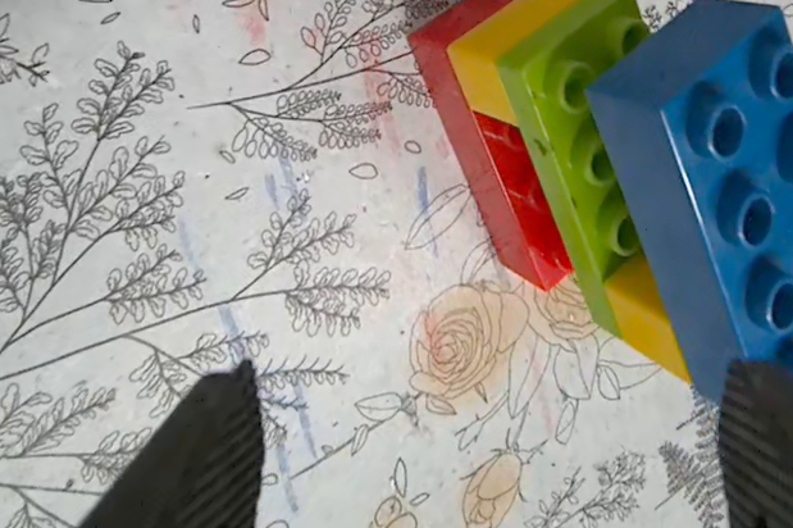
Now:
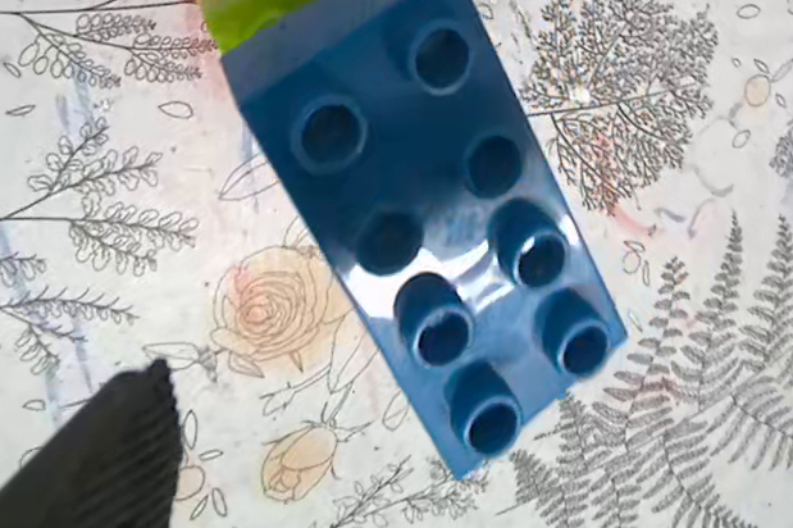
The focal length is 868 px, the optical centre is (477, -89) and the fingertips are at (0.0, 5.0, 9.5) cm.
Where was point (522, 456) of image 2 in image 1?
[668, 448]
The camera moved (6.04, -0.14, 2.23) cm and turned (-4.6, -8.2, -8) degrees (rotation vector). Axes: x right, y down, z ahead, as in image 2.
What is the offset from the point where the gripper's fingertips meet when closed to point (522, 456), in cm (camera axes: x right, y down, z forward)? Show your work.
Same point in image 1: (668, 448)
Lens distortion: small
Without the rotation = (668, 448) rotated by (4.6, 8.2, 8) degrees = (718, 402)
Disparity in x = 718 - 522 = 196 px
Pixels from centre = 718 - 477 = 241 px
Depth = (focal length * move right - pixels from centre * move ahead) / disparity = (868 * 6.04 - 241 * 2.23) / 196 = (5242.72 - 537.43) / 196 = 4705.29 / 196 = 24.0 cm
Right of the camera ~ 1.2 cm
Down from the camera ~ 14.1 cm
Offset = (right, down, depth) - fingertips = (1.2, 14.1, 24.0) - (0.0, 5.0, 9.5) = (1.2, 9.1, 14.5) cm
Between the fingers? no
